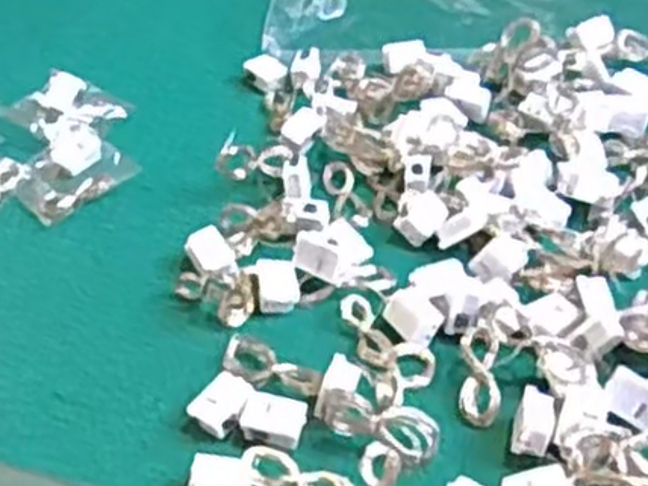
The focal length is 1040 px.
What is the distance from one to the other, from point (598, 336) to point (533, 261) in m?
0.06

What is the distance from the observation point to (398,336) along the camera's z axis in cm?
51.6

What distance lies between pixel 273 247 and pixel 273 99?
15.2 cm

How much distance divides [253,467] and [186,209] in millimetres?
201

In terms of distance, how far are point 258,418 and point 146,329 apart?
0.10 meters

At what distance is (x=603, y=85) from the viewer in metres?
0.66

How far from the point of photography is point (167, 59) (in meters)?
0.74

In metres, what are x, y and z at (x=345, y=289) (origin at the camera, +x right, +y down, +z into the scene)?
(0.011, 0.024, 0.545)

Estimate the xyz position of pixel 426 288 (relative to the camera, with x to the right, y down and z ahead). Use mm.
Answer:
(51, 23, 534)

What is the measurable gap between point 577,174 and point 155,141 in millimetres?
262

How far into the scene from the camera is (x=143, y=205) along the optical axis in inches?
24.34

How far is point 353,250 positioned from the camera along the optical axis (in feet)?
1.83

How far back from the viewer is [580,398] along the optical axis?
47.1cm

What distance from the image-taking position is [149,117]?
0.68 metres

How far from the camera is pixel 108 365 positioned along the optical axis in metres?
0.53

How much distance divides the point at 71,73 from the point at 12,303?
21.5 cm

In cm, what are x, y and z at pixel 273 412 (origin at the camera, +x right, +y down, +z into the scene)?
(-2.4, 7.7, 48.3)

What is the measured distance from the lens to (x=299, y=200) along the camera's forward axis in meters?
0.59
